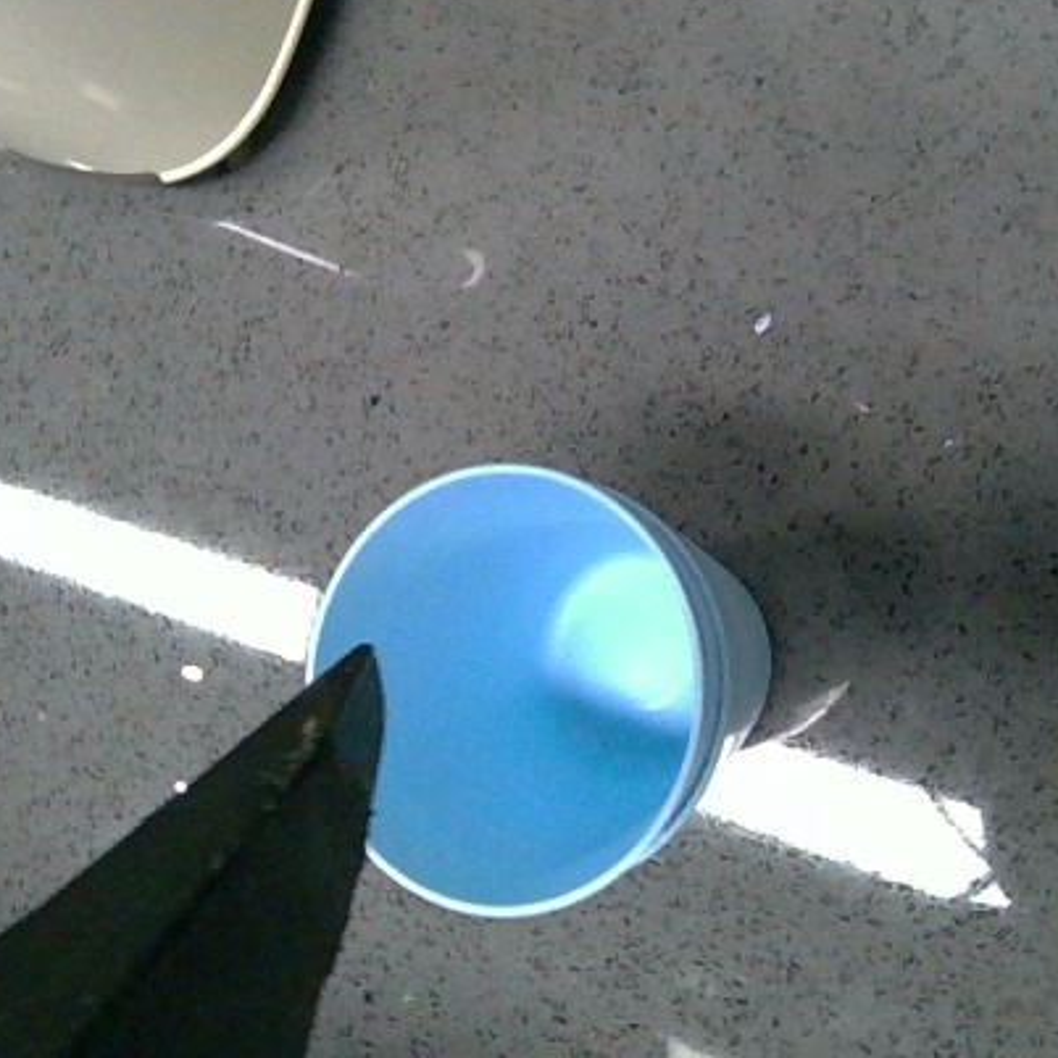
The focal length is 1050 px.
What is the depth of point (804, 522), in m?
0.265
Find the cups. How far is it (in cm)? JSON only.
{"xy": [517, 693], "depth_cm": 24.6}
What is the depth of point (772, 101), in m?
0.283
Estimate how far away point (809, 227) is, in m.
0.275
